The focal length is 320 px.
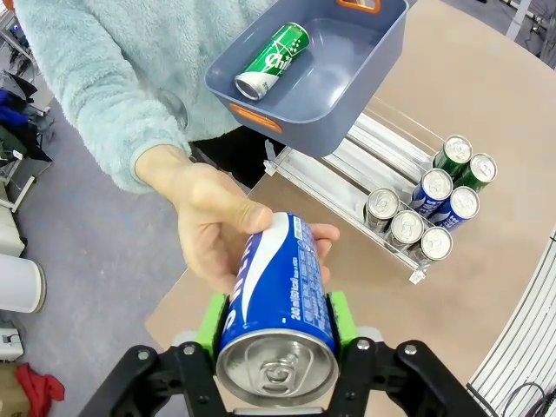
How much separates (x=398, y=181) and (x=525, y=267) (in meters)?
0.335

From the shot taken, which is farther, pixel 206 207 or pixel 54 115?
pixel 54 115

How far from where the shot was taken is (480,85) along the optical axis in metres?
0.613

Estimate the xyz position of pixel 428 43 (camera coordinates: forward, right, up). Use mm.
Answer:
(670, 390, 435)

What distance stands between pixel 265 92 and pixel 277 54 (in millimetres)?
61

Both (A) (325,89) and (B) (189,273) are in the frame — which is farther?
(B) (189,273)

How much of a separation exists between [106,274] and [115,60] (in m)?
1.619

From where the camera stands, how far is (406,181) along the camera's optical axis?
0.587m

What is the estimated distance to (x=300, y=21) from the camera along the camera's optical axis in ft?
1.533

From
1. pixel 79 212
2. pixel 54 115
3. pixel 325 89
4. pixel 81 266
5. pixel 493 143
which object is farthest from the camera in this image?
pixel 54 115

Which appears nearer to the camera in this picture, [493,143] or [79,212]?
[493,143]

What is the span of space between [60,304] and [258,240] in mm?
2147

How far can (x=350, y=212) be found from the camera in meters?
0.595

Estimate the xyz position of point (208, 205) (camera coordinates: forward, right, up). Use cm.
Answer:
(22.5, -5.1, 0.4)

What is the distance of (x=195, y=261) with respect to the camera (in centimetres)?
24.0

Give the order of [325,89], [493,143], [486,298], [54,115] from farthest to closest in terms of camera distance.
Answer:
1. [54,115]
2. [493,143]
3. [486,298]
4. [325,89]

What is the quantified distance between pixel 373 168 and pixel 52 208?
2258 millimetres

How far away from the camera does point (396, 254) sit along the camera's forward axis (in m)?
0.541

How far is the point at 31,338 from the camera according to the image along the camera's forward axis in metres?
1.631

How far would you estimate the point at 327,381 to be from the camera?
0.116 meters

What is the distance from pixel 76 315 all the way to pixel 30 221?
3.032 feet

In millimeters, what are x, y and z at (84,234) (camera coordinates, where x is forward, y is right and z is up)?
(1758, -1263, -152)

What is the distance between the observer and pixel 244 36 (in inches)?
15.96
